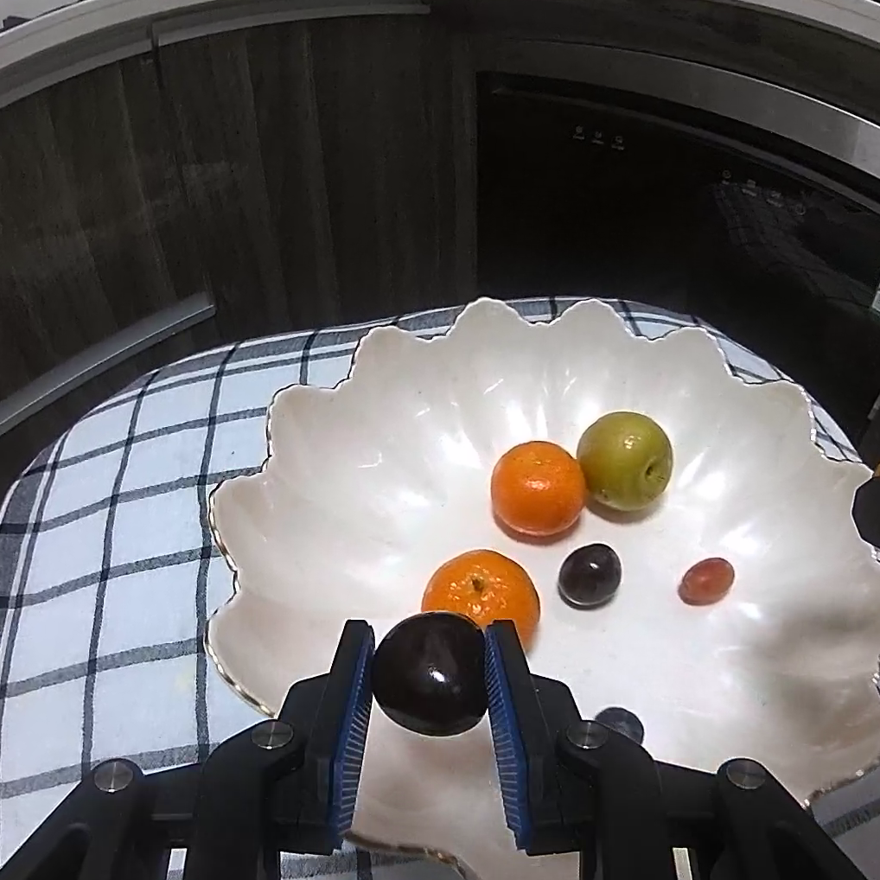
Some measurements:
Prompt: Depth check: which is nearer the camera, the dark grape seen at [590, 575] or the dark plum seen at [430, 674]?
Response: the dark plum

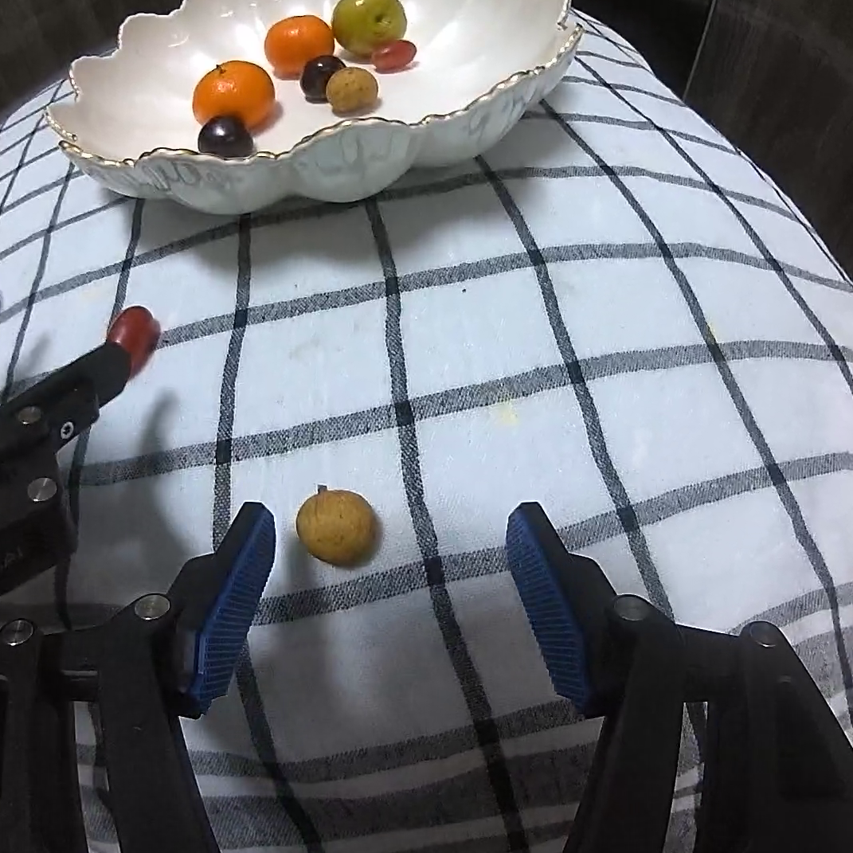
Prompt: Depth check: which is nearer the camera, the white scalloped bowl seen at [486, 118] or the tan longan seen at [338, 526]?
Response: the tan longan

